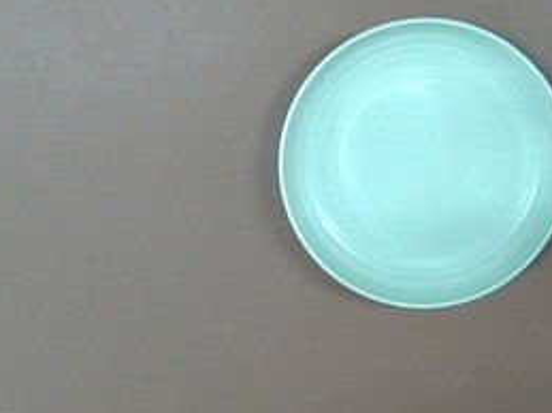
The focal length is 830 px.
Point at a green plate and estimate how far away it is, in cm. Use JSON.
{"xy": [425, 139], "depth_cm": 54.0}
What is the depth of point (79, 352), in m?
0.567
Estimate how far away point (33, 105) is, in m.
0.542
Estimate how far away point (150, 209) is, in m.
0.552
